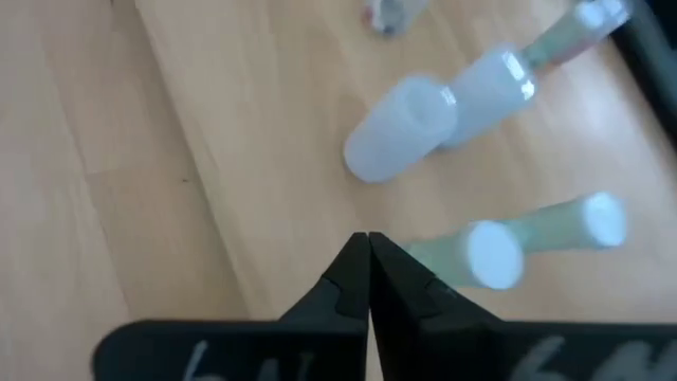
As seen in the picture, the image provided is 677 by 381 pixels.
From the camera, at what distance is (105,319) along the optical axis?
0.18 m

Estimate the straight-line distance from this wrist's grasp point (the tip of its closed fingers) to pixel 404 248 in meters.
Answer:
0.09

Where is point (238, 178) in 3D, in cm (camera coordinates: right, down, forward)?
(-4.9, -0.6, 17.3)

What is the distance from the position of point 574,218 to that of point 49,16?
1.043 ft

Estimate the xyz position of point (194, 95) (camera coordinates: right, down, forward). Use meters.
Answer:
(-0.074, -0.049, 0.178)

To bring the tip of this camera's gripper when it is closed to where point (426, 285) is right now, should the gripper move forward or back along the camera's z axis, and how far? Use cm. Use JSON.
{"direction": "back", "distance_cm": 3.9}

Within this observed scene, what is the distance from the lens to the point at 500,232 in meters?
0.14

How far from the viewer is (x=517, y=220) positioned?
208 millimetres

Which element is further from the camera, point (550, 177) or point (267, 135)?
point (550, 177)

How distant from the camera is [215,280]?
0.20m

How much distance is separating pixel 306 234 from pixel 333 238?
1.5 cm

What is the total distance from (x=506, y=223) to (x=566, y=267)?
108 mm

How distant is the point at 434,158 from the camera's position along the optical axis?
0.692ft

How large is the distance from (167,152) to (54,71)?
81 mm

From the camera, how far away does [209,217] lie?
206 millimetres

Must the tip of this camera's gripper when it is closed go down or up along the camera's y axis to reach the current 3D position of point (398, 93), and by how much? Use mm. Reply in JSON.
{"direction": "up", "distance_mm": 58}

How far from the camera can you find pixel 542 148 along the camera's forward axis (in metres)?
0.30

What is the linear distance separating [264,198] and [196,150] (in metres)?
0.04

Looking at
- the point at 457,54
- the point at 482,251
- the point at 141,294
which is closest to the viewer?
the point at 482,251

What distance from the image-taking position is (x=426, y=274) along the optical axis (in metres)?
0.07

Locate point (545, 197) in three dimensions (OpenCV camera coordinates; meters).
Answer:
(0.175, 0.007, 0.288)

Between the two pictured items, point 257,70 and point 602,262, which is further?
point 602,262

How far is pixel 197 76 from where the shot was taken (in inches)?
7.14

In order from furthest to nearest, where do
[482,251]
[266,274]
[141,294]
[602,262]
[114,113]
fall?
[602,262] > [114,113] > [141,294] > [266,274] > [482,251]

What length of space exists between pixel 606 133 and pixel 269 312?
1.179 ft

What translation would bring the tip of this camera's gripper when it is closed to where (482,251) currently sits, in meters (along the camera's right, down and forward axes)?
(0.047, 0.006, 0.025)

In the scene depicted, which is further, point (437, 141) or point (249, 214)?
point (249, 214)
